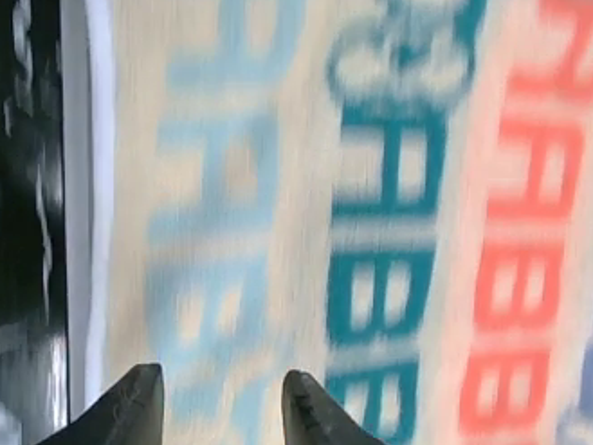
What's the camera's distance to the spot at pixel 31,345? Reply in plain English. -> It's about 191mm away.
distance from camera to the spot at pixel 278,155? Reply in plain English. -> 214mm, roughly.
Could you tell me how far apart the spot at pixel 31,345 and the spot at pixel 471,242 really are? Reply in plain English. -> Roughly 151mm.
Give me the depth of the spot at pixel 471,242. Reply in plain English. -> I'd say 252mm.
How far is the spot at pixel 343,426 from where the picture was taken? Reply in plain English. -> Looks like 107mm.
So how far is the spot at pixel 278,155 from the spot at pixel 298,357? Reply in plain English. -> Just about 66mm.
